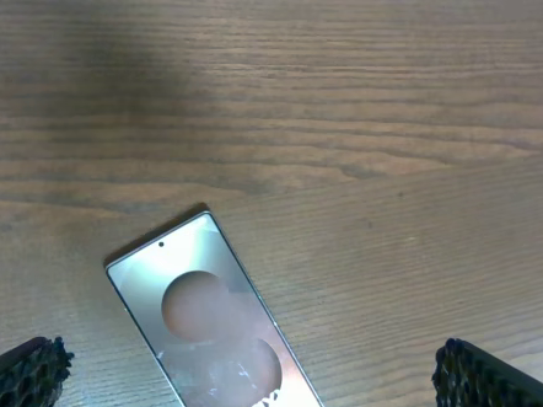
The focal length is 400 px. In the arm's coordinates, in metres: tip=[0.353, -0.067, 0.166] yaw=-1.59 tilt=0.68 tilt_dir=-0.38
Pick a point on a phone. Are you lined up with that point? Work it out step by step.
Phone: at (194, 305)
Going straight down, the gripper lands at: (176, 318)
Error right in the image ≈ 0.011 m
Error up in the image ≈ 0.007 m
Image right, in the arm's axes = (cos(yaw), sin(yaw)) = (cos(-1.59), sin(-1.59)) = (-0.019, -1.000)
Image up, in the arm's axes = (-sin(yaw), cos(yaw)) = (1.000, -0.019)
Move = error right · image right + error up · image up = 0.011 · (-0.019, -1.000) + 0.007 · (1.000, -0.019) = (0.007, -0.011) m
New position = tip + move = (0.353, -0.067) + (0.007, -0.011) = (0.360, -0.078) m
Length of the move = √(0.007² + (-0.011)²) = 0.013 m
Lined up (within 0.02 m)? 0.013 < 0.02, so yes
